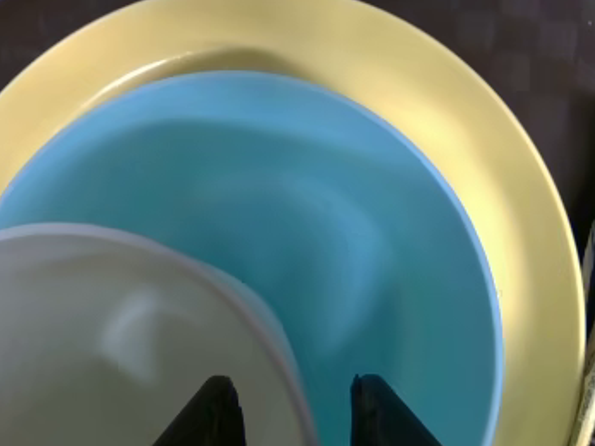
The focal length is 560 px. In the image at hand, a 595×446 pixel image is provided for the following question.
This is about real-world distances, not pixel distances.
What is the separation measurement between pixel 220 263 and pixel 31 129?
0.072 m

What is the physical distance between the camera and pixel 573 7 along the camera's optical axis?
17.3cm

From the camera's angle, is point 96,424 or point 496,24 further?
point 496,24

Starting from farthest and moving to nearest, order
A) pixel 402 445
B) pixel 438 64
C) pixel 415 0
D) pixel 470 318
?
pixel 415 0 > pixel 438 64 > pixel 470 318 > pixel 402 445

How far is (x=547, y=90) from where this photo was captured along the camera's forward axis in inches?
6.67

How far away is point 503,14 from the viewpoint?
17.5 cm

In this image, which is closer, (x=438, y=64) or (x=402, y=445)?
(x=402, y=445)

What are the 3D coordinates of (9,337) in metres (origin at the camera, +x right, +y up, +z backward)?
(-0.063, -0.025, -0.121)

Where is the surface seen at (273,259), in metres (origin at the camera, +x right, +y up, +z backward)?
(-0.007, -0.011, -0.163)

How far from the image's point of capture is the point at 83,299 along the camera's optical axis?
12.8 centimetres

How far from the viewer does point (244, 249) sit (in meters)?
0.165

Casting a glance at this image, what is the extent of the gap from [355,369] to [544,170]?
0.072 m

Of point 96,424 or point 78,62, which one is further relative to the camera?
point 78,62

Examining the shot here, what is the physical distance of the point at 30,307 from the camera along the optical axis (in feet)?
0.401

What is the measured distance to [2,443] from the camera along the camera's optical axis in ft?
0.401

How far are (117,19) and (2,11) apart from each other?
0.061 m

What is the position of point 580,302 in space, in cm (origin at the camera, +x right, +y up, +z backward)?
(7.0, -2.0, -14.0)

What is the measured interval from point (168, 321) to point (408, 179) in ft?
0.217

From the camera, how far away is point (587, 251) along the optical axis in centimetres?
15.0

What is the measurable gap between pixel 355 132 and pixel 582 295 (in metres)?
0.071

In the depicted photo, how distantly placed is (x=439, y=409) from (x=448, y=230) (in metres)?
0.043

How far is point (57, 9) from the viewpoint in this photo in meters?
0.191

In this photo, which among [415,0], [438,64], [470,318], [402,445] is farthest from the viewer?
[415,0]
